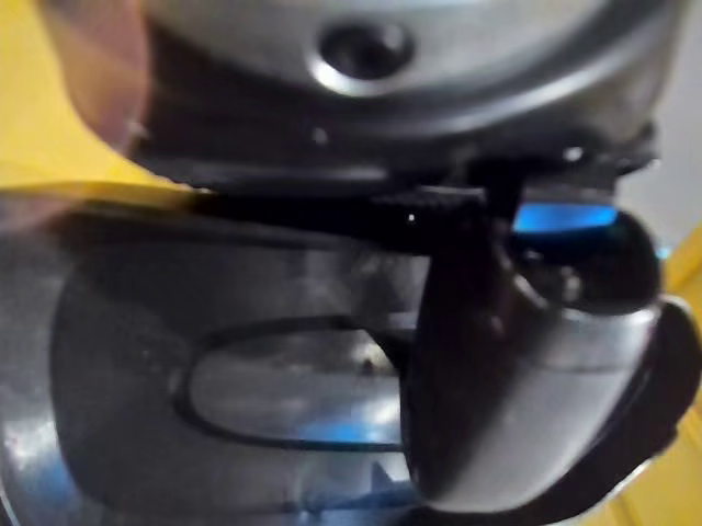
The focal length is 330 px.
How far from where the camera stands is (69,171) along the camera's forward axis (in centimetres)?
10.9

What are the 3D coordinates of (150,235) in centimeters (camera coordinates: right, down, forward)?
(-4.8, -1.1, 7.3)

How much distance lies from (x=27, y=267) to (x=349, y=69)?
83 mm

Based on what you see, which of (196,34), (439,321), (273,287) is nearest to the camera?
(196,34)

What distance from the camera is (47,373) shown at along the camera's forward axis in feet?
0.273

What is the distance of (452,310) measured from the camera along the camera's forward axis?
0.062 meters

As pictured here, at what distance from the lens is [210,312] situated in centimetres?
8.7

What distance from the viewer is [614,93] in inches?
1.77

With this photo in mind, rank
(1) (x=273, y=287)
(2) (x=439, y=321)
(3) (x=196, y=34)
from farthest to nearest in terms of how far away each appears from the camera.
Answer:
1. (1) (x=273, y=287)
2. (2) (x=439, y=321)
3. (3) (x=196, y=34)

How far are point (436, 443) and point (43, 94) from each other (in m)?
0.156

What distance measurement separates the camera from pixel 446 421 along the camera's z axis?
0.067 m

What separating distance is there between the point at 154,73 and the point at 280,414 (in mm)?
92

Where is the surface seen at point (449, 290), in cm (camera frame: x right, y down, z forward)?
(1.6, 0.2, 6.3)

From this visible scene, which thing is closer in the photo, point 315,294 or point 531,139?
point 531,139

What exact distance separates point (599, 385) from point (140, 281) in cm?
9.7

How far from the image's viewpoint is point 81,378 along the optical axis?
86 millimetres

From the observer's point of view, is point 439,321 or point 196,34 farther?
point 439,321

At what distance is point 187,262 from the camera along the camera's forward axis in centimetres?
7.9

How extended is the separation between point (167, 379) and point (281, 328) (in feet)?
0.115

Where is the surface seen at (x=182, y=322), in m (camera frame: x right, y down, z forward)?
(-0.049, 0.011, 0.088)

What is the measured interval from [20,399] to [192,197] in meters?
0.069

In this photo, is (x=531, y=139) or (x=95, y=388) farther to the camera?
(x=95, y=388)

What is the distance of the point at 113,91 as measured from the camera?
0.052 metres
